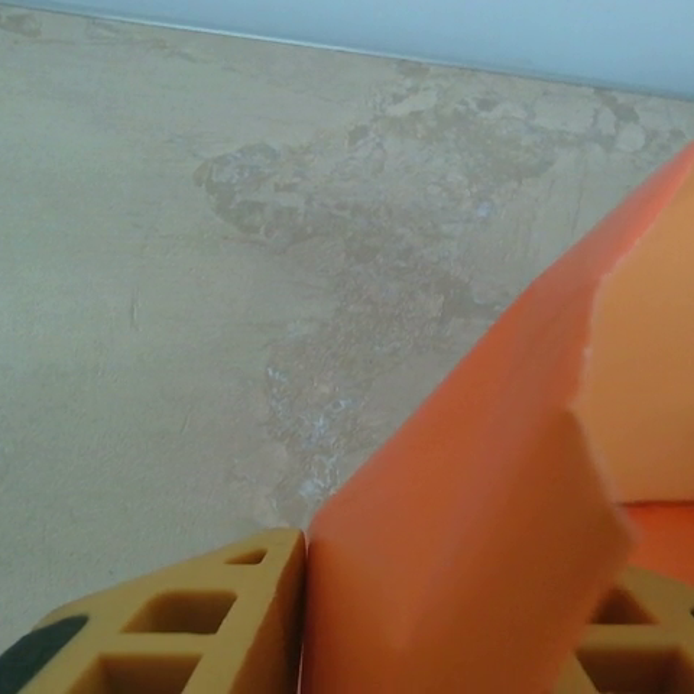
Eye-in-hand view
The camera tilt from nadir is 33 deg.
